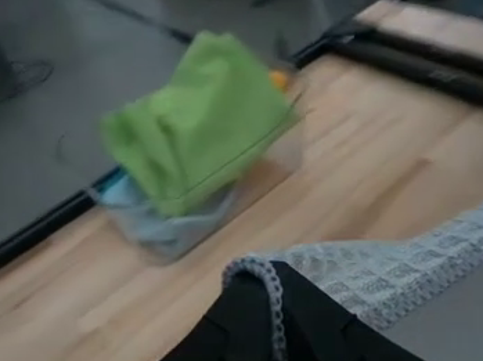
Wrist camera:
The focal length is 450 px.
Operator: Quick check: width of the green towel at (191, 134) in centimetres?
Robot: 19.1 cm wide.
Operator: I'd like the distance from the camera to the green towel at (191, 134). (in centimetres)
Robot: I'd say 48.4 cm.
